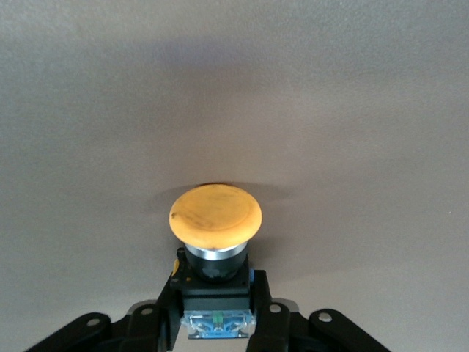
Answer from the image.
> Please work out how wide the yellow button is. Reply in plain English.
Maybe 3.8 cm.
